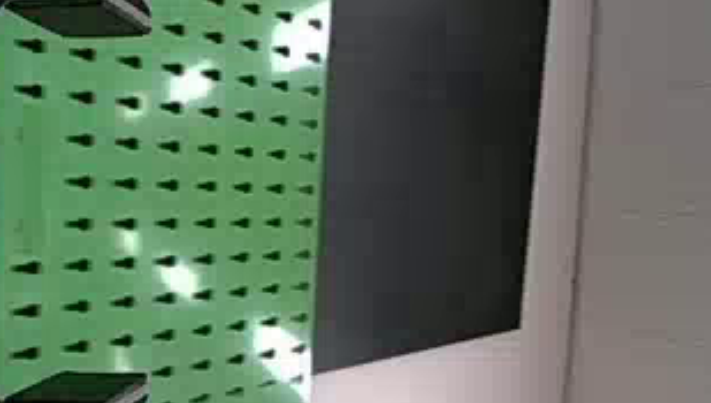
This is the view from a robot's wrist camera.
1. Give the depth of the spot at <67, 270> relative to the camera. Use millimetres.
600 millimetres
2. Please tell me the depth of the spot at <132, 206> as seen from the camera. Use millimetres.
632 millimetres
3. Range to the spot at <90, 123> in millimetres?
601 millimetres
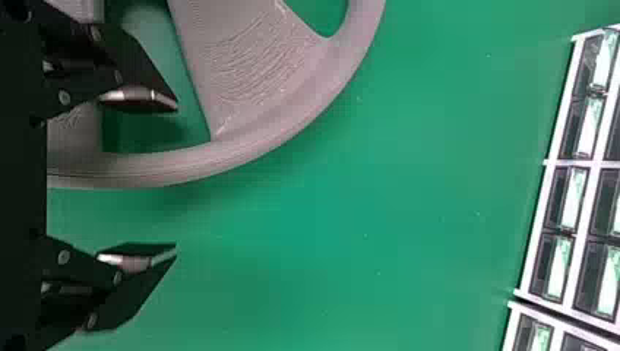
4. Give the depth of the spot at <389, 230> relative to the camera. Use millimetres.
290 millimetres
5. Please tell me the depth of the spot at <503, 176> as seen from the camera. Use millimetres.
354 millimetres
6. Range to the spot at <364, 211> in millimetres?
280 millimetres
